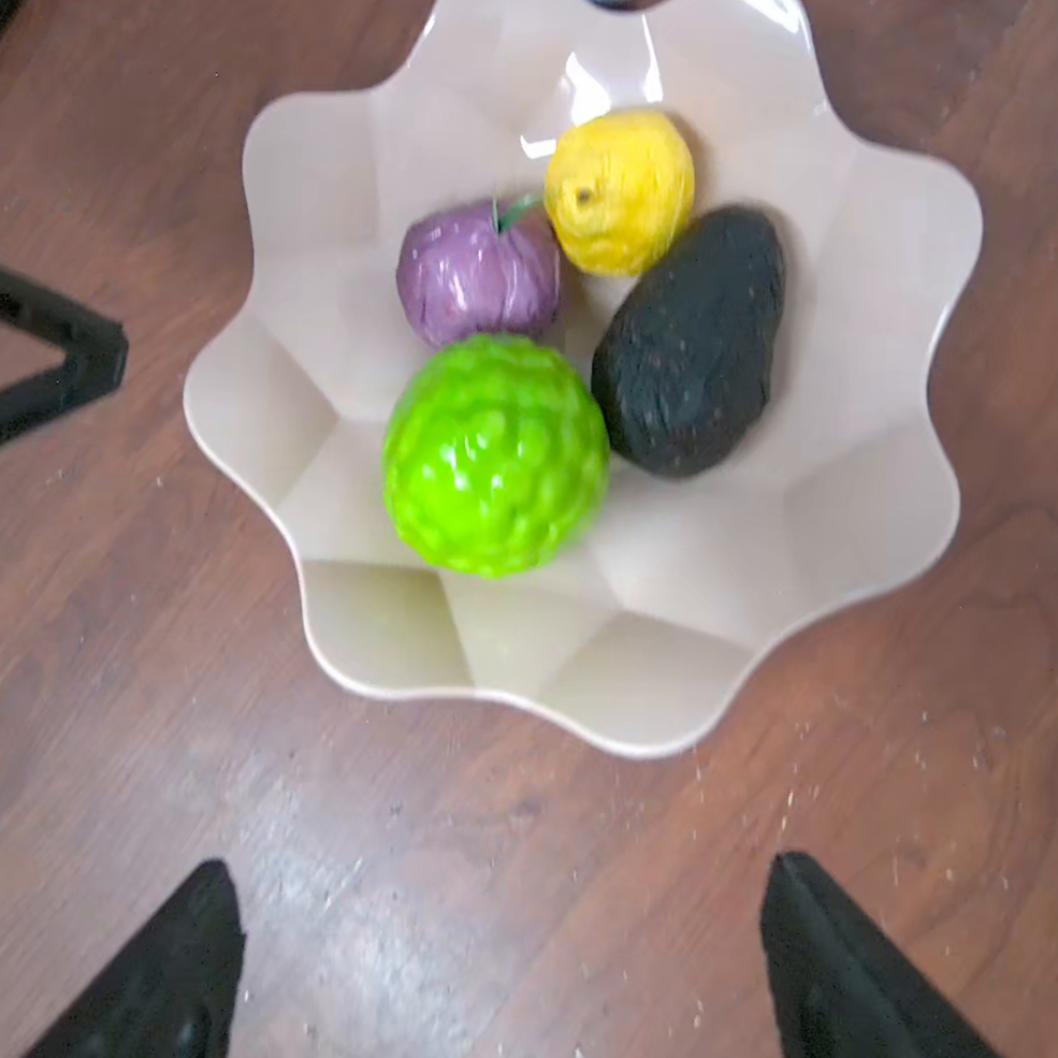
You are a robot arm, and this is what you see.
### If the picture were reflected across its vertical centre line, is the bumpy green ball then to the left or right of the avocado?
right

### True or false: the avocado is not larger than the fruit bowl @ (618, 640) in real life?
true

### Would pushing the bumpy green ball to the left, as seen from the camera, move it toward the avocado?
no

